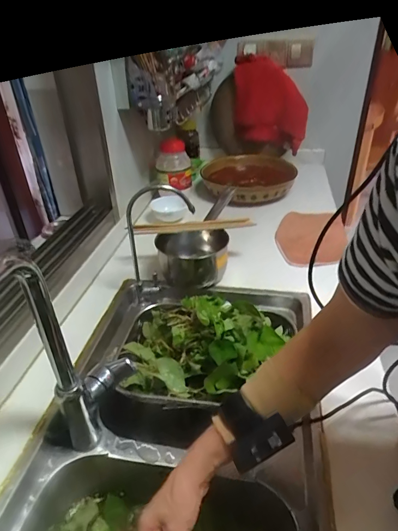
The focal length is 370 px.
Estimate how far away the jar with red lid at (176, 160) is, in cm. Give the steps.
Edge pixels: (173, 136), (177, 189)
Real span ≈ 16.4 cm
Span in pixels = √((177 - 173)² + (189 - 136)²) = 53 px
Distance from the camera = focal length × real span / span in pixels = 370 × 16.4 / 53 = 114.5 cm
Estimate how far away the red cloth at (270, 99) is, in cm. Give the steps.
Edge pixels: (268, 57), (268, 143)
Real span ≈ 29.9 cm
Span in pixels = 143 - 57 = 86 px
Distance from the camera = focal length × real span / span in pixels = 370 × 29.9 / 86 = 128.6 cm
